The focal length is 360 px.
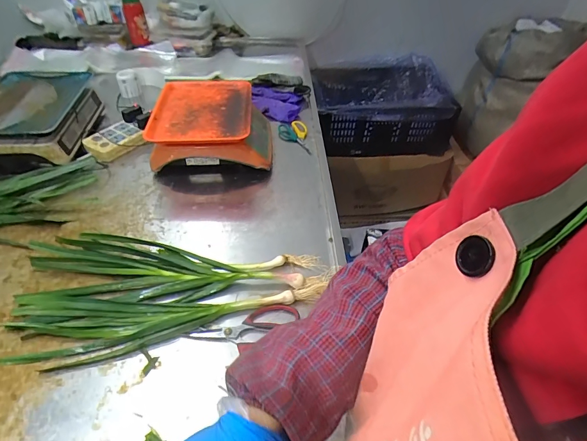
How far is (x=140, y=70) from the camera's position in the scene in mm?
1142

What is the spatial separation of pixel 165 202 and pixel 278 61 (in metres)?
0.843

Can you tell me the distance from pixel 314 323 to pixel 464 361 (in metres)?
0.172

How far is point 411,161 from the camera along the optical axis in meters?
1.583

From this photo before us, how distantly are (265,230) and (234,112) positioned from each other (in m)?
0.313

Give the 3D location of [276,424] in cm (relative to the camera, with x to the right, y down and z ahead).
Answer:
(-1.2, 14.7, 26.0)

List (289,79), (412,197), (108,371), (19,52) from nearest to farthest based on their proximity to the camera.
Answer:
1. (108,371)
2. (289,79)
3. (19,52)
4. (412,197)

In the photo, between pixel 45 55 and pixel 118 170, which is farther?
pixel 45 55

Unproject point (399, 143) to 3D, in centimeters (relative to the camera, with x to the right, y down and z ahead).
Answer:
(44.5, -32.1, 150.4)

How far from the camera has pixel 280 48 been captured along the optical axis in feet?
5.076

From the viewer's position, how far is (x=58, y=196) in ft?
2.591

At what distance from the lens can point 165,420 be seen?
19.57 inches

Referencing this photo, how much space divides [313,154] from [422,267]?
73.4 centimetres

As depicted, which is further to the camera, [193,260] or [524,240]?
[193,260]

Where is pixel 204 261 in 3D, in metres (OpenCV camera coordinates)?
(-0.165, 0.075, 0.661)

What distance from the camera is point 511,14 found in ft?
4.830

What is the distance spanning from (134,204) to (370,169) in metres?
1.040

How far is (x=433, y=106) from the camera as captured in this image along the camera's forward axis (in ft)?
4.731

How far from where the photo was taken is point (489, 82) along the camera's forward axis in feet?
4.720

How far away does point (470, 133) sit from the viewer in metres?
1.515

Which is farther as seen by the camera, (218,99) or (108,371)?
(218,99)

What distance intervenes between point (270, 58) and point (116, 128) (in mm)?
667

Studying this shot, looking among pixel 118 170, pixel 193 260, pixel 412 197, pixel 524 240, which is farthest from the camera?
pixel 412 197
